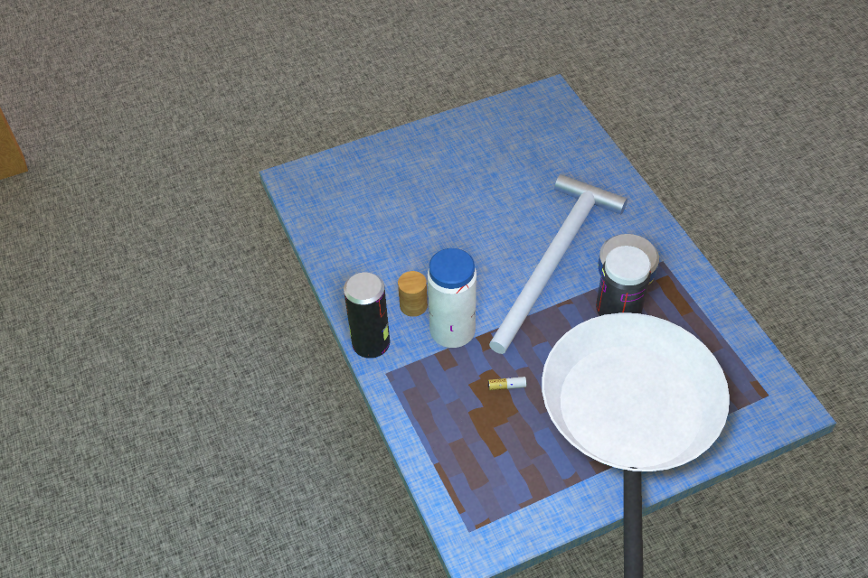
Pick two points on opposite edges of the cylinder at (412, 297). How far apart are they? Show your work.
True span ≈ 6.5 cm
Opposite edges: (411, 271), (413, 316)
Apparent span = sqrt((413 - 411)^2 + (316 - 271)^2) = 45 px
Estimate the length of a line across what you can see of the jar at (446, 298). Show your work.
True span ≈ 6.0 cm
Opposite edges: (429, 298), (475, 298)
Apparent span = 475 - 429 = 46 px
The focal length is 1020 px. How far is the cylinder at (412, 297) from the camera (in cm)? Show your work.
Distance from the camera = focal length * true span / apparent span = 1020 * 6.5 / 45 = 147.3 cm
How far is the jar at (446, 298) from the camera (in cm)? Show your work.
Distance from the camera = focal length * true span / apparent span = 1020 * 6.0 / 46 = 133.0 cm
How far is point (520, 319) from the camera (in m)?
1.419
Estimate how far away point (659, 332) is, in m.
1.390
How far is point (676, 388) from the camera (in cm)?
136.5
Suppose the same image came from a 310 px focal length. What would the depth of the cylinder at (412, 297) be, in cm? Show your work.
Distance from the camera = focal length * true span / apparent span = 310 * 6.5 / 45 = 44.8 cm
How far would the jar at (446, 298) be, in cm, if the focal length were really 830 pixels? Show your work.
Distance from the camera = focal length * true span / apparent span = 830 * 6.0 / 46 = 108.3 cm
